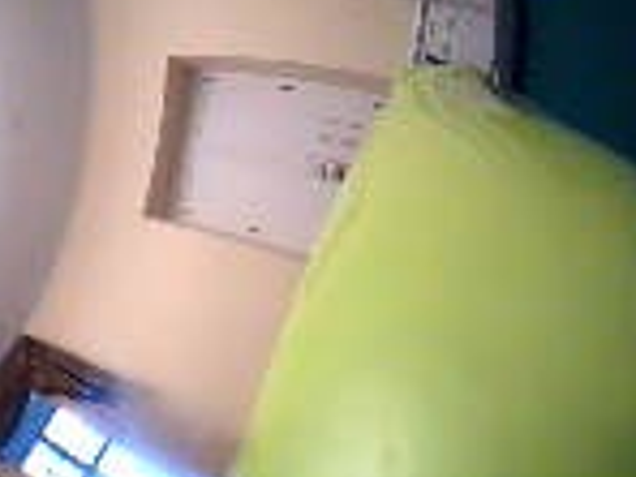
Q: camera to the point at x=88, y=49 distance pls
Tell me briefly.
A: The camera is separated from the point at x=88, y=49 by 8.8 feet.
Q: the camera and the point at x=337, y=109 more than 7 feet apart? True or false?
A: true
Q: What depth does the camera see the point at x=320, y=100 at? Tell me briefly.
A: The point at x=320, y=100 has a depth from the camera of 9.7 feet.
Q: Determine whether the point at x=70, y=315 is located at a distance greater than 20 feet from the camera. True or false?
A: false
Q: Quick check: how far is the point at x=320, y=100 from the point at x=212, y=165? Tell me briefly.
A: Straight-line distance, the point at x=320, y=100 to the point at x=212, y=165: 3.7 feet.
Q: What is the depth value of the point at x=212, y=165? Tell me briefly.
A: The point at x=212, y=165 sits 9.9 feet from the camera.
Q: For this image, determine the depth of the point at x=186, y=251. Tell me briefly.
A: Relative to the camera, the point at x=186, y=251 sits at a depth of 8.9 feet.
